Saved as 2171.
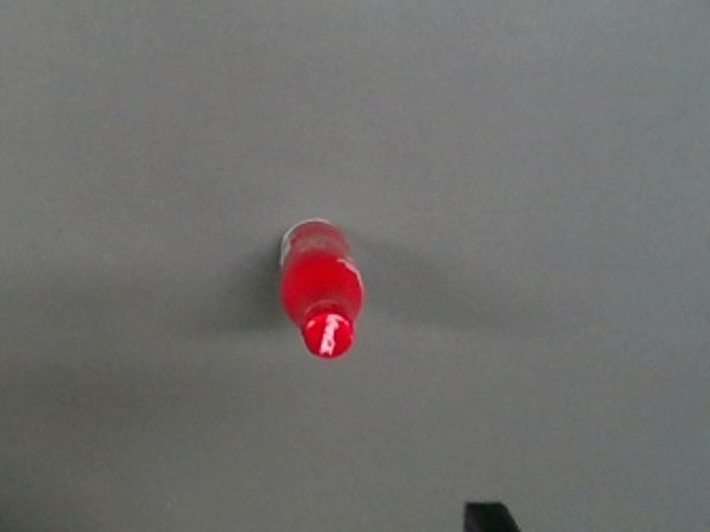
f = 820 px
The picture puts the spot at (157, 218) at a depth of 24 inches.
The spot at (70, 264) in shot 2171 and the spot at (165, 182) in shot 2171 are 4 inches apart.
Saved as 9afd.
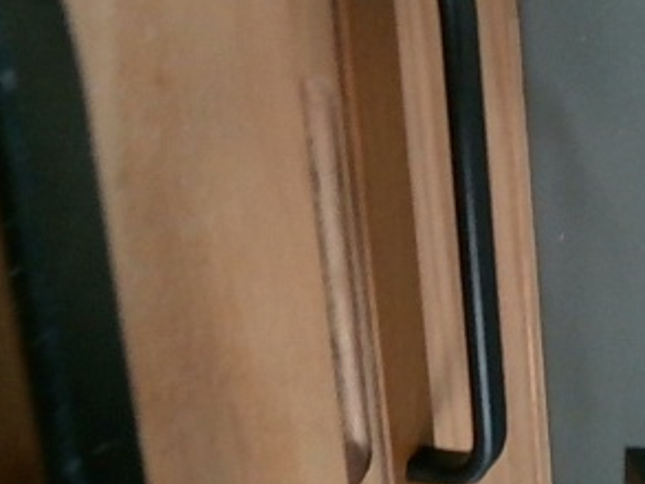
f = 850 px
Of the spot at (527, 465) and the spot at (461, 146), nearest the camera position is the spot at (461, 146).
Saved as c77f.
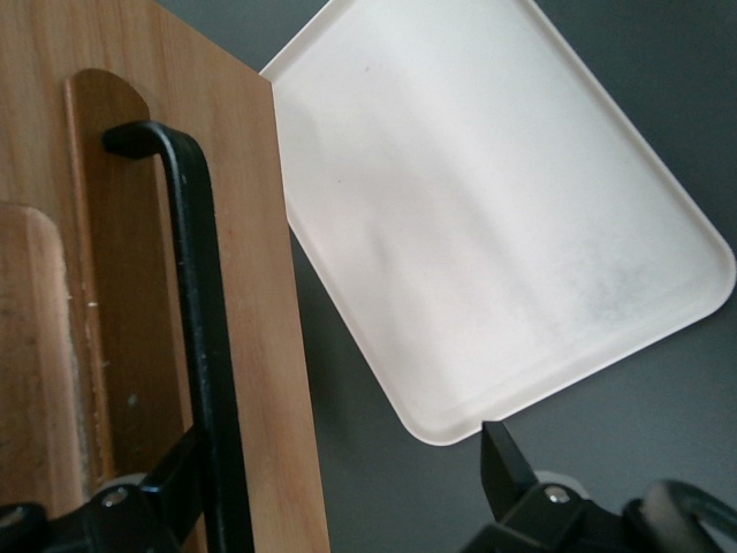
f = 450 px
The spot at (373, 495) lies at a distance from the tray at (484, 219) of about 11 inches.
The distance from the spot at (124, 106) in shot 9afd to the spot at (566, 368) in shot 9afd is 11 inches.
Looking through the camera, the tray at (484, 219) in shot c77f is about 14 inches away.
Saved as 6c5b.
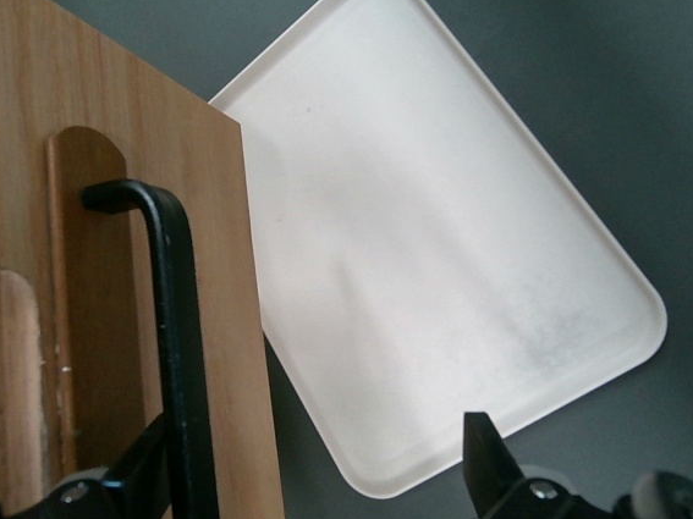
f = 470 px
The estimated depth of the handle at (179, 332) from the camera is 5 inches.
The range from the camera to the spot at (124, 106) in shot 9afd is 7 inches.
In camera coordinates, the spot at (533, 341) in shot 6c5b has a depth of 14 inches.
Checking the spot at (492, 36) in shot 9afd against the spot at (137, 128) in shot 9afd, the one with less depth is the spot at (137, 128) in shot 9afd.
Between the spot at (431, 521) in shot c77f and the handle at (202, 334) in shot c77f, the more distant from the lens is the spot at (431, 521) in shot c77f.
